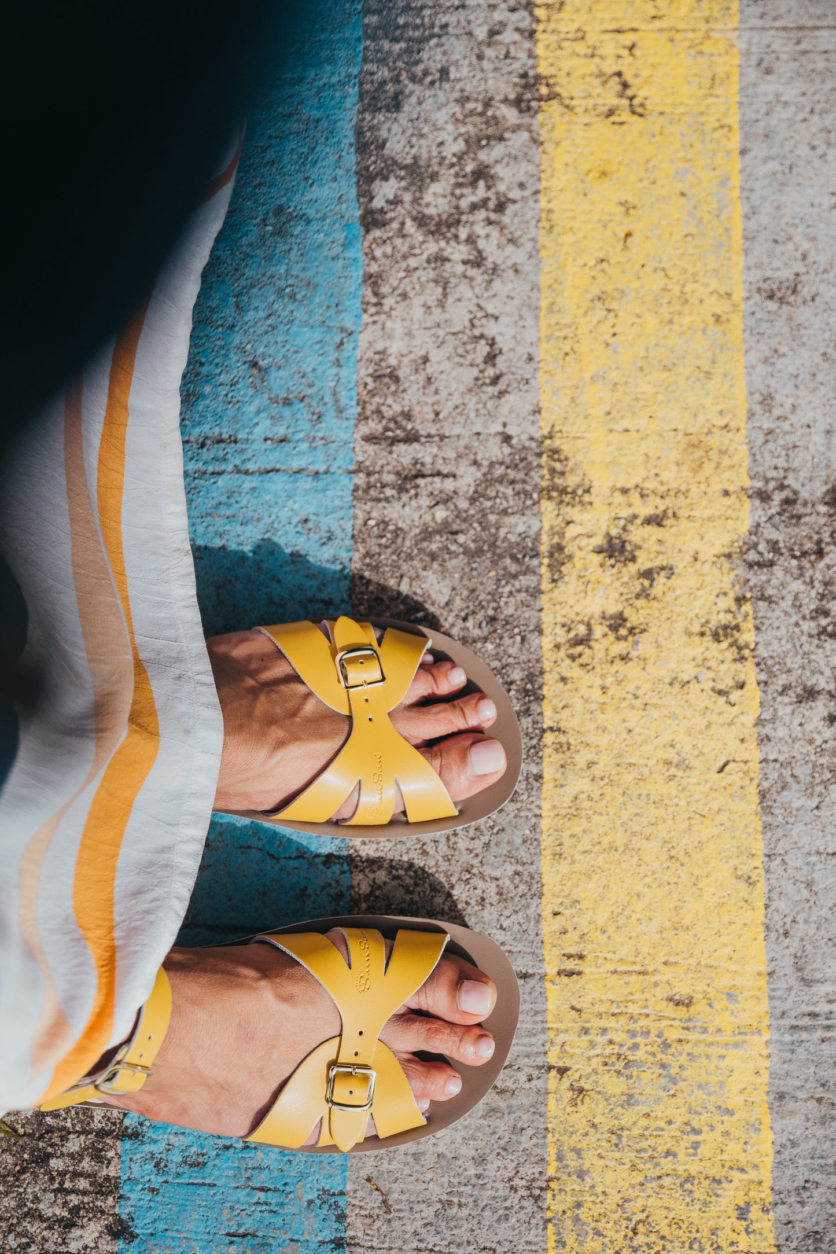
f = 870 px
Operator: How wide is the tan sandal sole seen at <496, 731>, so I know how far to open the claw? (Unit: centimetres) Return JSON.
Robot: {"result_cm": 11}
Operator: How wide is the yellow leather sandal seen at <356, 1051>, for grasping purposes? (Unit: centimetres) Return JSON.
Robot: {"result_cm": 11}
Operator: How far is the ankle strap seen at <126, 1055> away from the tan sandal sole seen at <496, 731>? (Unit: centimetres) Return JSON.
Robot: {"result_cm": 21}
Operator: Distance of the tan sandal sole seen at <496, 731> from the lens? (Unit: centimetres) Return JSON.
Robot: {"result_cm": 42}
